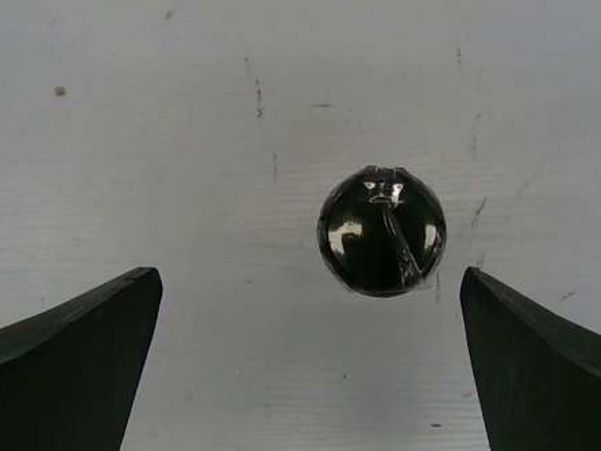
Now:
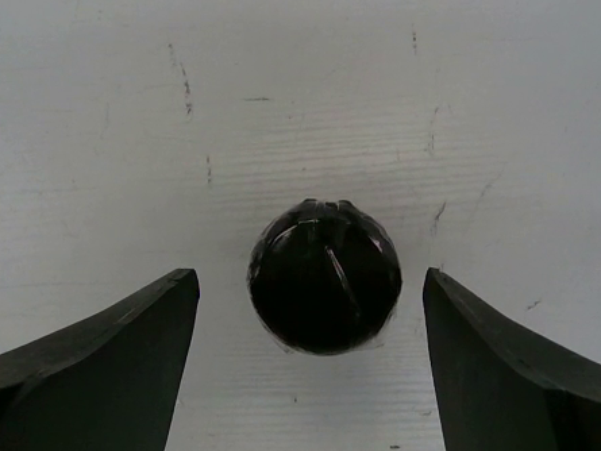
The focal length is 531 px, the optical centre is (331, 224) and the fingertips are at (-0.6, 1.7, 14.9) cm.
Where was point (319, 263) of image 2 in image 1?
[377, 221]
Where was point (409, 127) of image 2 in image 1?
[453, 131]
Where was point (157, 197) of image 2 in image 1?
[228, 189]
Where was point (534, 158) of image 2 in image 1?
[567, 160]
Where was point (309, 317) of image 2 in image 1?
[369, 262]
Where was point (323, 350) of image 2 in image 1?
[381, 289]
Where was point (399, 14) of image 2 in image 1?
[445, 34]
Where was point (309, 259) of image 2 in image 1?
[370, 215]
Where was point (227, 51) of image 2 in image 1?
[295, 65]
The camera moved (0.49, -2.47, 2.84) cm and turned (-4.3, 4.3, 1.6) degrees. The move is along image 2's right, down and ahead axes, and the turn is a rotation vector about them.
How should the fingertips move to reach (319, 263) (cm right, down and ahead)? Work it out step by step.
In image 1: (377, 221)
Lens distortion: small
With the camera's turn undone = (377, 221) rotated by (4.3, -4.3, -1.6) degrees = (336, 180)
Shift in y = 180 − 263 = -83 px
Pixels from centre = 180 − 224 = -44 px
Depth = (focal length × move down − pixels from centre × move ahead) ÷ shift = (531 × (-2.47) − (-44) × 2.84) ÷ (-83) = (-1311.57 − (-124.96)) ÷ (-83) = -1186.61 ÷ (-83) = 14.3 cm
Right of the camera = (x − centre x) × depth ÷ focal length = (319 − 331) × 14.3 ÷ 531 = -0.3 cm
Down from the camera = (y − centre y) × depth ÷ focal length = (263 − 224) × 14.3 ÷ 531 = 1.1 cm
From the fingertips = (right, down, depth) − fingertips = (-0.3, 1.1, 14.3) − (-0.6, 1.7, 14.9) = (0.3, -0.6, -0.6) cm
Between the fingers? yes
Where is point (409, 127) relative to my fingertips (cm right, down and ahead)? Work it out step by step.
In image 1: (453, 131)
Lens distortion: small
With the camera's turn undone = (453, 131) rotated by (4.3, -4.3, -1.6) degrees = (410, 88)
Shift in y = 88 − 127 = -39 px
Pixels from centre = 88 − 224 = -136 px
Depth = (focal length × move down − pixels from centre × move ahead) ÷ shift = (531 × (-2.47) − (-136) × 2.84) ÷ (-39) = (-1311.57 − (-386.24)) ÷ (-39) = -925.33 ÷ (-39) = 23.7 cm
Right of the camera = (x − centre x) × depth ÷ focal length = (409 − 331) × 23.7 ÷ 531 = 3.5 cm
Down from the camera = (y − centre y) × depth ÷ focal length = (127 − 224) × 23.7 ÷ 531 = -4.3 cm
From the fingertips = (right, down, depth) − fingertips = (3.5, -4.3, 23.7) − (-0.6, 1.7, 14.9) = (4.1, -6.0, 8.8) cm
Between the fingers? no
